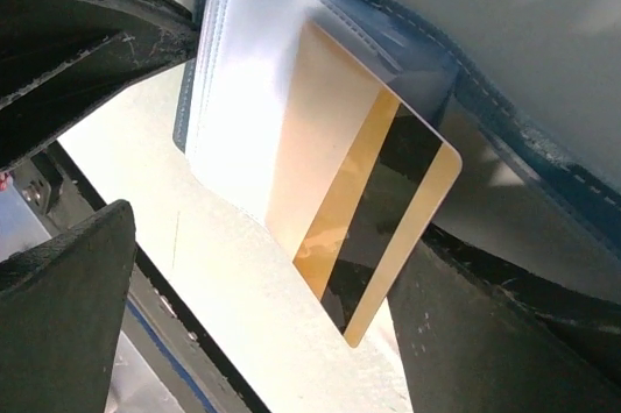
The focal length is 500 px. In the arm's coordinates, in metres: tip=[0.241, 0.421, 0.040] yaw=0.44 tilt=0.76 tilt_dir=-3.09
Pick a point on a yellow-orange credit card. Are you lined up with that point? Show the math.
Yellow-orange credit card: at (365, 161)
Where the gripper would land if lowered straight down: (276, 193)
Error right in the image ≈ 0.030 m
Error up in the image ≈ 0.030 m
Image right, in the arm's axes = (cos(yaw), sin(yaw)) = (cos(0.44), sin(0.44)) = (0.905, 0.426)
Image up, in the arm's axes = (-sin(yaw), cos(yaw)) = (-0.426, 0.905)
Move = error right × image right + error up × image up = 0.030 × (0.905, 0.426) + 0.030 × (-0.426, 0.905) = (0.014, 0.040) m
Goal = tip + move = (0.241, 0.421) + (0.014, 0.040) = (0.255, 0.461) m
Length of the move = √(0.014² + 0.040²) = 0.042 m
Lined up (within 0.02 m)? 0.042 ≥ 0.02, so no
